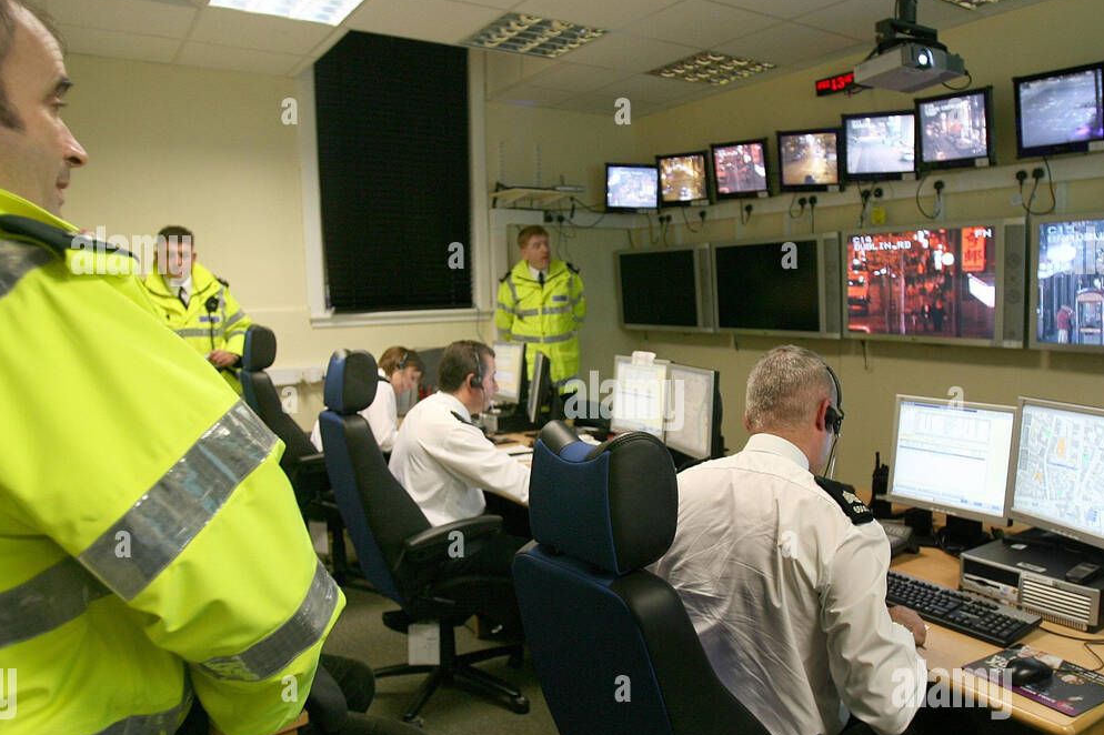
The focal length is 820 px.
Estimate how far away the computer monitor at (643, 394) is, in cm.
373.2
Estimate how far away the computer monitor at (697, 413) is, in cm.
338.7
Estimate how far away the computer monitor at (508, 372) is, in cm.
500.0
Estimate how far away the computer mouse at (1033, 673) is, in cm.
162.9
